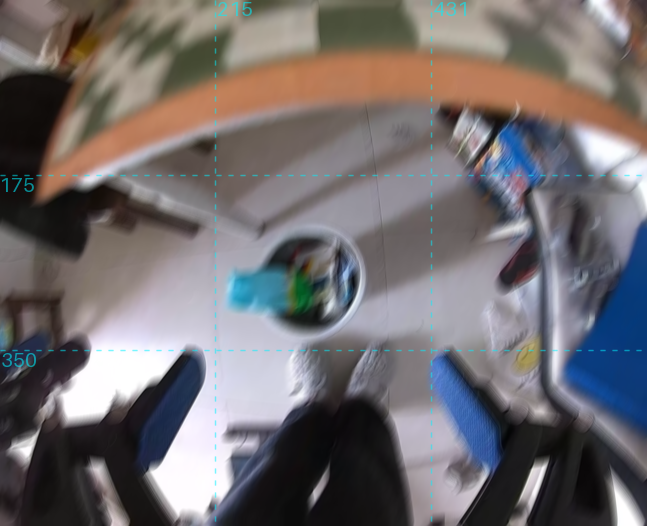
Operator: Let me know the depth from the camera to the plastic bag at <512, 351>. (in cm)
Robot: 65.8 cm
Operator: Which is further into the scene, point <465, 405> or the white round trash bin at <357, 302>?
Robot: The white round trash bin at <357, 302>
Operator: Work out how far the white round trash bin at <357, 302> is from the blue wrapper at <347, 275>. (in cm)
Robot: 6.3 cm
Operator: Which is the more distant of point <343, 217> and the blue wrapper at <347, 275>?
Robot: Point <343, 217>
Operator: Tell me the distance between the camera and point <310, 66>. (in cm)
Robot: 16.1 cm
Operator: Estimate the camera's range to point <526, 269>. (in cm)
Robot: 74.3 cm
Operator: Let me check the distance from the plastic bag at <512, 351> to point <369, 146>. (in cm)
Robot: 81.5 cm
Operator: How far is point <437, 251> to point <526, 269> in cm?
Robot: 33.2 cm
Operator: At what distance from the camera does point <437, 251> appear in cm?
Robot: 82.4 cm
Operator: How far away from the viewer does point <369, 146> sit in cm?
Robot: 89.4 cm
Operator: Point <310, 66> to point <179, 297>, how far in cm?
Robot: 101.1 cm
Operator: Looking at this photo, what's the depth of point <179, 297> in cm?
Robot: 96.5 cm
